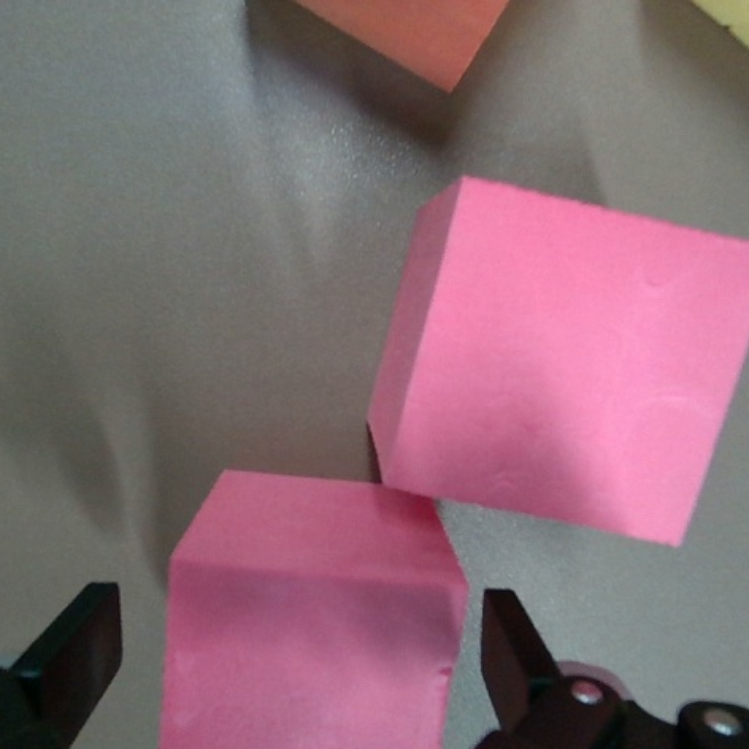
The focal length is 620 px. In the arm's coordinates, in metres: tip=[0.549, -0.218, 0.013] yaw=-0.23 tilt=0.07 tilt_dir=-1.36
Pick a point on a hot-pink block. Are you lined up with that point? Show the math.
Hot-pink block: at (307, 621)
Where the gripper would land: (302, 620)
Offset right in the picture ≈ 0.003 m
Offset up in the picture ≈ 0.021 m
Picture right, in the arm's axes = (cos(yaw), sin(yaw)) = (cos(-0.23), sin(-0.23)) = (0.974, -0.228)
Picture up, in the arm's axes = (-sin(yaw), cos(yaw)) = (0.228, 0.974)
Move = offset right × picture right + offset up × picture up = 0.003 × (0.974, -0.228) + 0.021 × (0.228, 0.974) = (0.008, 0.020) m
New position = tip + move = (0.549, -0.218) + (0.008, 0.020) = (0.557, -0.198) m
Distance to move = √(0.008² + 0.020²) = 0.022 m
Lined up (within 0.02 m)? 0.022 ≥ 0.02, so no
